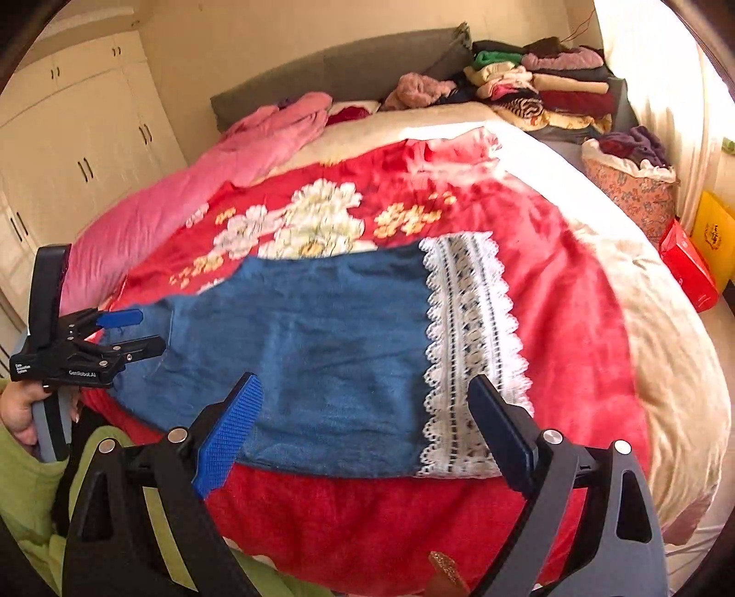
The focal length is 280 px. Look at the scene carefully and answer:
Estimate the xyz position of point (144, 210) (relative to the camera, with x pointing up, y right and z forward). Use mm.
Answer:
(255, -615, 574)

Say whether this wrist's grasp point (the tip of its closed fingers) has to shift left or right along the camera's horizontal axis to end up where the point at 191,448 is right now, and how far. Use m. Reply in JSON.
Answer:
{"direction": "left", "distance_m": 0.053}

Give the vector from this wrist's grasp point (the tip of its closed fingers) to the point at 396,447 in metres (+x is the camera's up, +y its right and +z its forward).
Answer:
(-0.054, 0.018, 0.029)

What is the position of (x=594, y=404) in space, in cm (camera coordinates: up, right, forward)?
(-7.1, 15.8, 13.6)

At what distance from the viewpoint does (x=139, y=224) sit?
1.846ft

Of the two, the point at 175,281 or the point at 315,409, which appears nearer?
the point at 315,409

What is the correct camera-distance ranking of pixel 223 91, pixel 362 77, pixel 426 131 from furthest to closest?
1. pixel 223 91
2. pixel 362 77
3. pixel 426 131

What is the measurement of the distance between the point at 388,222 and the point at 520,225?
17.8 centimetres

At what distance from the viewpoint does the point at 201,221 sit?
66.3 cm

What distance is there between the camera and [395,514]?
0.137 metres

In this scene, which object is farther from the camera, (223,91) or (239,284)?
(223,91)

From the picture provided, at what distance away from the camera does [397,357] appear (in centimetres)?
20.2

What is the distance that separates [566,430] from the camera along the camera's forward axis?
0.424 ft

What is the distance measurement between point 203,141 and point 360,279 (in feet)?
9.754

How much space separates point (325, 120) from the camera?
1.431 m

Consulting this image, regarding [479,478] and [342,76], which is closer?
[479,478]

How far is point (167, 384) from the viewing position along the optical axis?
24.1cm

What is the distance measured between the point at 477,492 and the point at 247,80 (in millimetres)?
2774

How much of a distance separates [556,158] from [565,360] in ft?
1.849

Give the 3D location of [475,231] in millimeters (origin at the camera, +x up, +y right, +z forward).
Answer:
(76, 119, 282)

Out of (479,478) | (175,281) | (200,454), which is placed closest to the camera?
(200,454)

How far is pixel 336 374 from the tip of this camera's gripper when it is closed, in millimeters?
80

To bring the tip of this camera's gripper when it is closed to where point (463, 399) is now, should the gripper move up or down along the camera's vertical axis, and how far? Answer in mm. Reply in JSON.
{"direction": "down", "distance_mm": 24}

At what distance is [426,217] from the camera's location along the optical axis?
1.164 feet

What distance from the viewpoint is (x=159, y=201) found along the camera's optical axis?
606 mm

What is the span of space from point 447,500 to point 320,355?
14.5 centimetres
